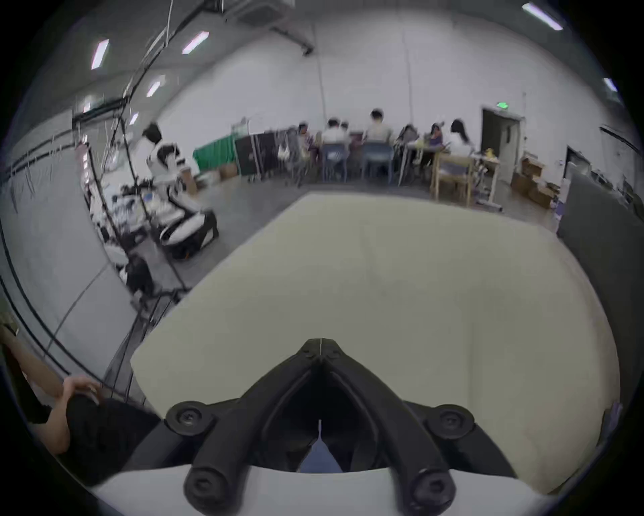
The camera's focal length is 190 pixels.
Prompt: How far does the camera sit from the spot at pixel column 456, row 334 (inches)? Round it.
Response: I'd estimate 15 in.

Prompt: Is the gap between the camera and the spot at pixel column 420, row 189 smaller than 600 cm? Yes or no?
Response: Yes.

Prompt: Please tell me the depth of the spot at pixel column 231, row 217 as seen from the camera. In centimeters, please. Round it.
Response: Approximately 272 cm.

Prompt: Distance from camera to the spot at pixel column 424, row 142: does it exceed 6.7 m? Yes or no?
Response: No.

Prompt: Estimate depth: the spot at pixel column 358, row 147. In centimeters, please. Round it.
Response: Roughly 308 cm.

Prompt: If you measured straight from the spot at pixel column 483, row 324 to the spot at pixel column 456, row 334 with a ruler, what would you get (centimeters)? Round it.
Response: Looks like 10 cm.

